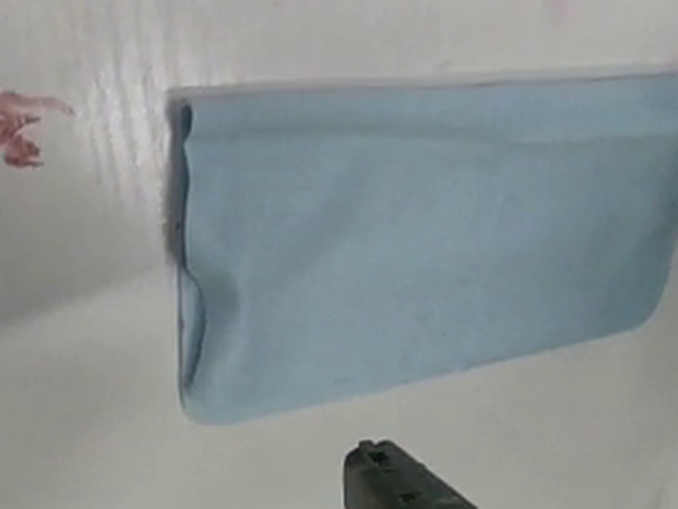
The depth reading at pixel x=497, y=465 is 256 millimetres.
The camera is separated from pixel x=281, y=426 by 213 millimetres.
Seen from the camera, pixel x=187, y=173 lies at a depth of 179 millimetres.
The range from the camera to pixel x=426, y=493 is 118 millimetres.
